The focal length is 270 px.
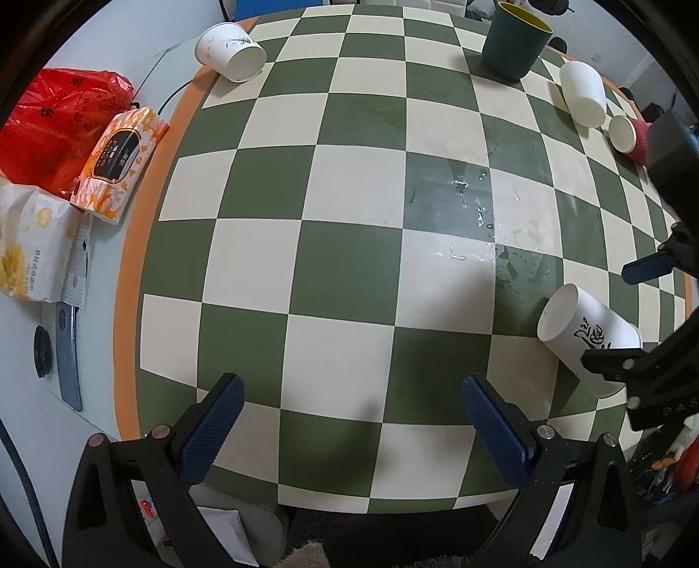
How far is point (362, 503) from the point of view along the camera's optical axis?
178mm

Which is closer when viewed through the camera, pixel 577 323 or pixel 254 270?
pixel 577 323

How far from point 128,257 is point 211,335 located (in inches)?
5.58

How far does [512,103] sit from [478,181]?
145 mm

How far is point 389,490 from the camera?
0.18 m

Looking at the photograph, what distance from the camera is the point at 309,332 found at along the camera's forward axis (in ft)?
0.64

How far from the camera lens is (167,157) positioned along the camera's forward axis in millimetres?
216

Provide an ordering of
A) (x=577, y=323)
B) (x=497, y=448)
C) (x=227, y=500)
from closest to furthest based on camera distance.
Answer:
(x=497, y=448)
(x=577, y=323)
(x=227, y=500)

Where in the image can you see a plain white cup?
[583, 94]

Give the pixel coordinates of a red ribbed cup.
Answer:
(629, 135)

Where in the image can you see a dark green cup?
(515,41)

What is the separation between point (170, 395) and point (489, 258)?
11.97 inches

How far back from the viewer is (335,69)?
0.22 meters

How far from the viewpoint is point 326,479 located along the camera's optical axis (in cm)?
18.2

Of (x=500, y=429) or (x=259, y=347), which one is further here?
(x=259, y=347)

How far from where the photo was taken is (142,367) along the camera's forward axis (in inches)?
7.73

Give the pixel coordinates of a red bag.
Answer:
(47, 126)

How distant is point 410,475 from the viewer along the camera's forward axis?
17.9cm

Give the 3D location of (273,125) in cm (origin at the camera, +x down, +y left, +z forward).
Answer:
(-16.3, 7.6, 21.3)

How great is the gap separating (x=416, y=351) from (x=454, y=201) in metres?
0.12

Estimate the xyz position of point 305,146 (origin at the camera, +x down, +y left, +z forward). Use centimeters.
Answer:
(-13.2, 4.2, 20.9)
